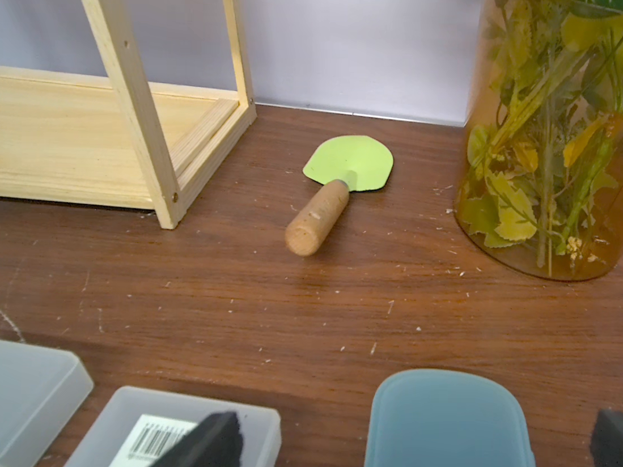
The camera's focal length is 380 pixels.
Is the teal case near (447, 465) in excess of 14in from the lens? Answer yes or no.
No
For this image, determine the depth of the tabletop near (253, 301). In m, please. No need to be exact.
0.26m
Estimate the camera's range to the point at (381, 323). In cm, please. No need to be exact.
24cm
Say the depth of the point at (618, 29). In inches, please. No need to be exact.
6in
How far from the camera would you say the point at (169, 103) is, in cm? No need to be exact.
41cm
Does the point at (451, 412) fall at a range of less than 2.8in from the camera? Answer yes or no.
No
